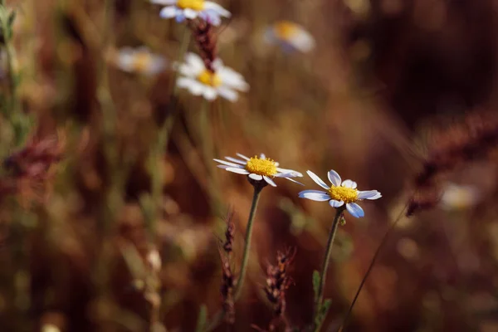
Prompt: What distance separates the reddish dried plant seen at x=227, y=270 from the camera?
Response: 24.2 centimetres

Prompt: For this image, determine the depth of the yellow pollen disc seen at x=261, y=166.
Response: 24.8 centimetres

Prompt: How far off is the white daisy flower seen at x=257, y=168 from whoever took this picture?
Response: 24.7 centimetres

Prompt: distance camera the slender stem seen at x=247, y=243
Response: 24.4 centimetres

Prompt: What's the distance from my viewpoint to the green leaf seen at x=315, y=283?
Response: 24.4 centimetres

